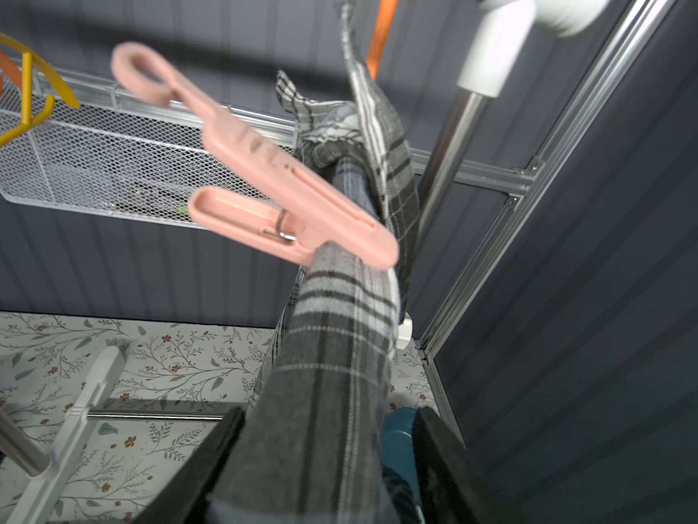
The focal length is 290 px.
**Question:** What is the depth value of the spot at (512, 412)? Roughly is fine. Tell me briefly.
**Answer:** Depth: 0.55 metres.

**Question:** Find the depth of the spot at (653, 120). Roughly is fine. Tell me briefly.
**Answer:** 0.39 metres.

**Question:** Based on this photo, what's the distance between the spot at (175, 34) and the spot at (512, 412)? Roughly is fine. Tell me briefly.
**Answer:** roughly 0.75 metres

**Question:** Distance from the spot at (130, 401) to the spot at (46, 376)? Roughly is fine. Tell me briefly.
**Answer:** Around 0.16 metres.

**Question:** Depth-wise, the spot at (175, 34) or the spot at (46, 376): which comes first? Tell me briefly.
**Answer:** The nearer one is the spot at (175, 34).

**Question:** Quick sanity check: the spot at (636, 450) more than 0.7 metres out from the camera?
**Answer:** No.

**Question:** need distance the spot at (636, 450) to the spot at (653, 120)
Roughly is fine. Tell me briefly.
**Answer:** approx 0.38 metres

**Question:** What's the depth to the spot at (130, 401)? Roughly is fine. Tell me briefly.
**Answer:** The spot at (130, 401) sits about 0.52 metres away.

